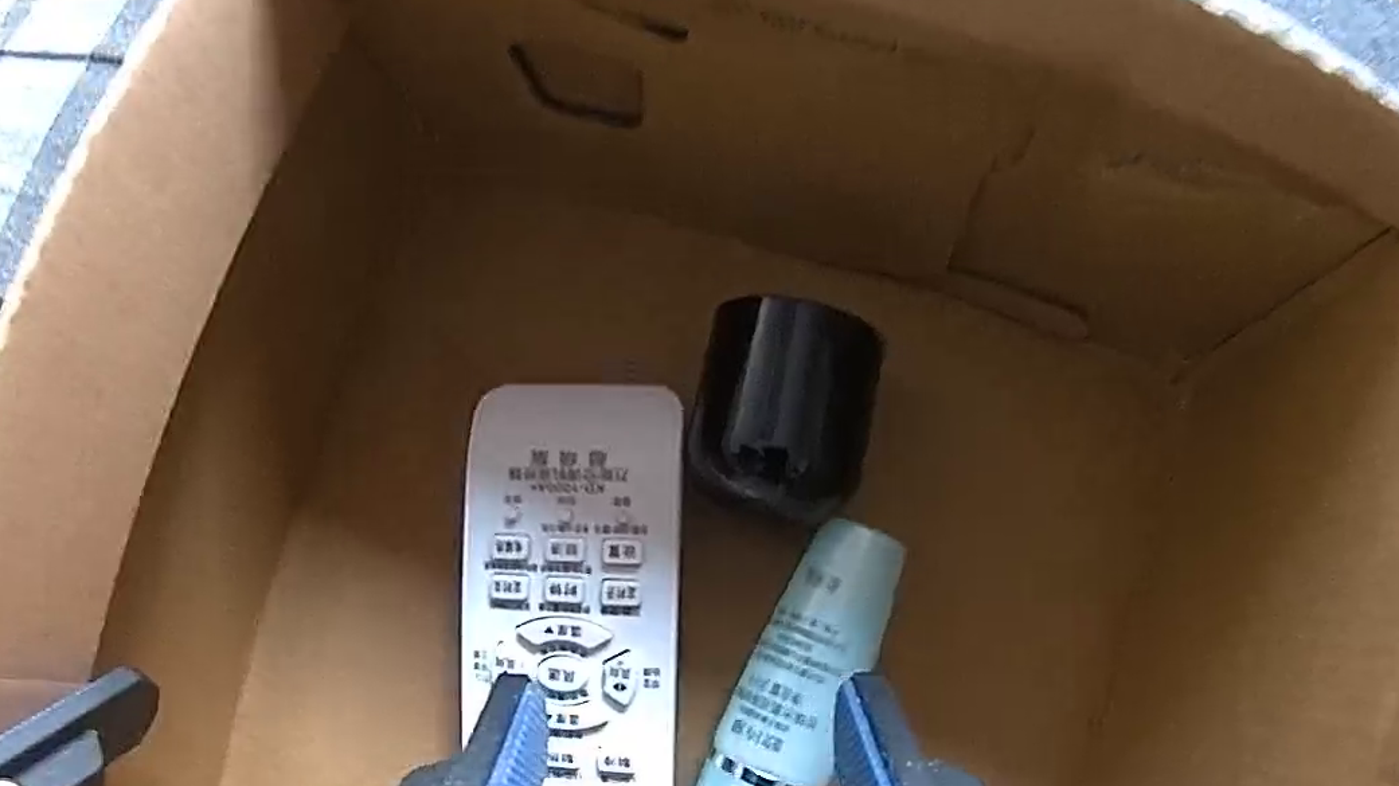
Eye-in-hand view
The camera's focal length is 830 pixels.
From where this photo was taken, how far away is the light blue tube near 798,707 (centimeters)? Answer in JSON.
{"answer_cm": 16.1}
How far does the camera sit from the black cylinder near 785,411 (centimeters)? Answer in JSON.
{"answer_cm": 16.2}
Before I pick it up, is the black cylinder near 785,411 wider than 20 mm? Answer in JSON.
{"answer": true}
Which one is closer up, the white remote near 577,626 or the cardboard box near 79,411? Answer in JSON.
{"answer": "cardboard box"}
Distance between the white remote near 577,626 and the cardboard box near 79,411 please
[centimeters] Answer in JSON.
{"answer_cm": 10.7}
